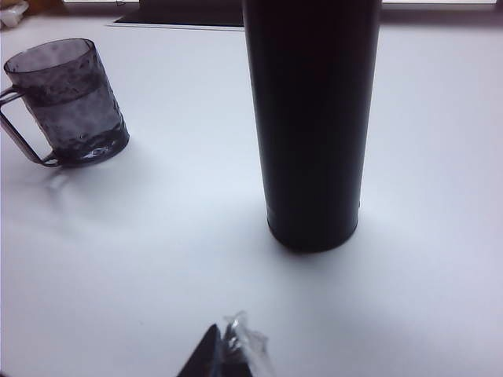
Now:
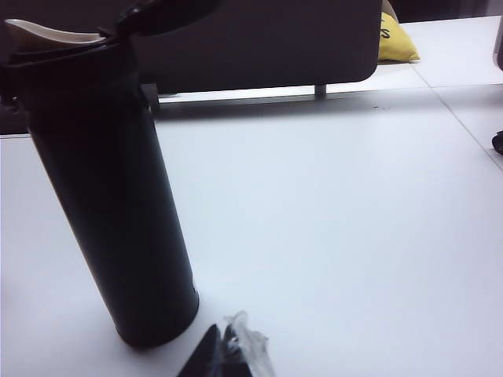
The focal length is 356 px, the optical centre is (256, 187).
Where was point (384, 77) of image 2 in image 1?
out of view
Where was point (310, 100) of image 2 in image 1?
[489, 14]
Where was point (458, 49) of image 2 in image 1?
out of view
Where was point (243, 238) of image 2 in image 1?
[403, 161]
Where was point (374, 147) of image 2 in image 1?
out of view
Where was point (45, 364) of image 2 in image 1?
[195, 244]
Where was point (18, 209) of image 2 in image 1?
[162, 93]
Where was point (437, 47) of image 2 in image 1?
out of view
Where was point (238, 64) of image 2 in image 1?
out of view
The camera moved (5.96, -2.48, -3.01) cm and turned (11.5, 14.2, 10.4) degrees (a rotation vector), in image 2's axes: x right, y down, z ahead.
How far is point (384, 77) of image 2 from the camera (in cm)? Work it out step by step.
Same point in image 1: out of view, so can't triangulate
Depth ≈ 76.2 cm
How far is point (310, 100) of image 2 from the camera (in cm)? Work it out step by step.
Same point in image 1: (489, 14)
Lens distortion: small
Corrected for the turn = (489, 14) rotated by (-11.5, -14.2, -10.4) degrees = (345, 84)
Parallax in x = 345 - 310 = 35 px
Pixels from centre = 345 - 256 = 89 px
Depth = (focal length × move right - pixels from centre × move ahead) / parallax = (356 × 5.96 - 89 × (-3.01)) / 35 = (2121.76 - (-267.89)) / 35 = 2389.65 / 35 = 68.3 cm
